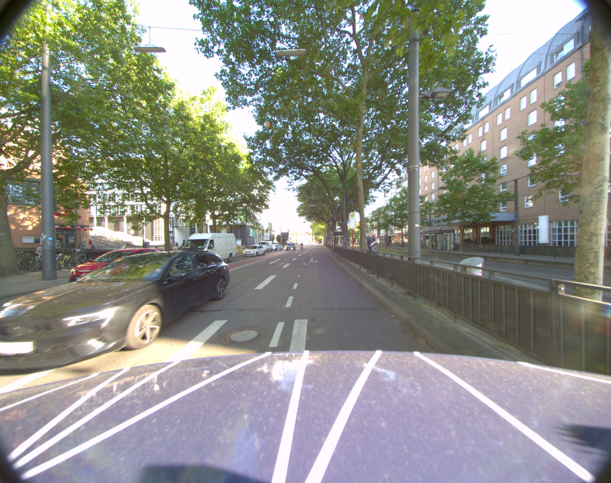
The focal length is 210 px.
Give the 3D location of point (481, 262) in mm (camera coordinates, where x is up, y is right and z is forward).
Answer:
(-1408, 13427, 16471)

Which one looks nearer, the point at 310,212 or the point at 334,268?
the point at 334,268

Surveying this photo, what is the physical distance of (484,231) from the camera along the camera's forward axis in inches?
1475

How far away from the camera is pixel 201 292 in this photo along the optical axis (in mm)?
4981

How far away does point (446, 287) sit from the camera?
365 cm

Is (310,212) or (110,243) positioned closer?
(310,212)

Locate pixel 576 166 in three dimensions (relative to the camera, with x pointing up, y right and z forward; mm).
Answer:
(4360, 15218, 12093)

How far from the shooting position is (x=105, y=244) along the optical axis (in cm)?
4388

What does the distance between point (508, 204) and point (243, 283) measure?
41359mm

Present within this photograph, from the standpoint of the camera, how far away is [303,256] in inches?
985

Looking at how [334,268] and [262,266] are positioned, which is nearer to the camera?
[334,268]

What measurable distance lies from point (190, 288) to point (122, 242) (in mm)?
60276

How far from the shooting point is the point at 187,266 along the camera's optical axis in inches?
189

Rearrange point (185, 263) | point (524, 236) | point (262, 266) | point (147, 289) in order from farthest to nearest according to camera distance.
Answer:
point (524, 236) > point (262, 266) > point (185, 263) > point (147, 289)

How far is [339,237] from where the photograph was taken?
27.1 m

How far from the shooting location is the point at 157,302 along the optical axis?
3634 mm

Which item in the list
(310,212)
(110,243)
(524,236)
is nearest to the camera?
(524,236)

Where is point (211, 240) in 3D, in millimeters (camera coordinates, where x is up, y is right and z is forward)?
(248, -6913, 15498)

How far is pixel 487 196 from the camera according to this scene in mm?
23538

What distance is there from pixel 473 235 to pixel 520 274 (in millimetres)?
36259

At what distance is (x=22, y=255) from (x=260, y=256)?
1799 centimetres

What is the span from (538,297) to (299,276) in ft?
28.8

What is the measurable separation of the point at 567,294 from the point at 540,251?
13.2m
